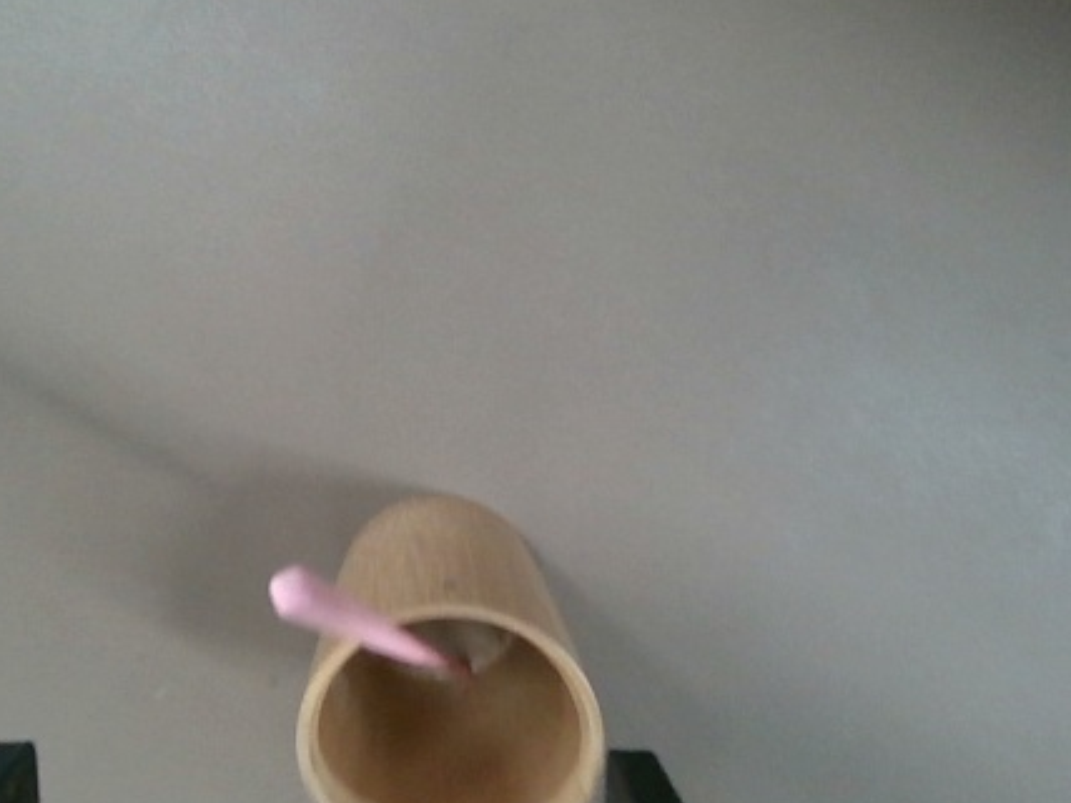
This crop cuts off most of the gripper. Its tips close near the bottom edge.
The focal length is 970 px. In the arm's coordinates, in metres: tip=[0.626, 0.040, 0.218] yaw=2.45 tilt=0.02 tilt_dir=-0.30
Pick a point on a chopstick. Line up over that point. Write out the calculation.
Chopstick: pixel (364, 628)
Spot straight below the gripper: (357, 603)
Offset right in the image ~ 0.002 m
Offset up in the image ~ -0.007 m
Image right, in the arm's axes = (cos(yaw), sin(yaw)) = (cos(2.45), sin(2.45)) = (-0.770, 0.638)
Image up, in the arm's axes = (-sin(yaw), cos(yaw)) = (-0.638, -0.770)
Move = offset right * image right + offset up * image up = 0.002 * (-0.770, 0.638) + (-0.007) * (-0.638, -0.770) = (0.003, 0.007) m
Goal = tip + move = (0.626, 0.040) + (0.003, 0.007) = (0.629, 0.047) m
Distance to move = sqrt(0.003**2 + 0.007**2) = 0.008 m
Lined up already (within 0.02 m)? 0.008 < 0.02, so yes
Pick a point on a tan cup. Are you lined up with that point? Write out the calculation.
Tan cup: pixel (455, 691)
Spot straight below the gripper: (357, 603)
Offset right in the image ~ 0.030 m
Offset up in the image ~ -0.069 m
Image right, in the arm's axes = (cos(yaw), sin(yaw)) = (cos(2.45), sin(2.45)) = (-0.770, 0.638)
Image up, in the arm's axes = (-sin(yaw), cos(yaw)) = (-0.638, -0.770)
Move = offset right * image right + offset up * image up = 0.030 * (-0.770, 0.638) + (-0.069) * (-0.638, -0.770) = (0.021, 0.072) m
Goal = tip + move = (0.626, 0.040) + (0.021, 0.072) = (0.647, 0.112) m
Distance to move = sqrt(0.021**2 + 0.072**2) = 0.075 m
Lined up (within 0.02 m)? 0.075 >= 0.02, so no
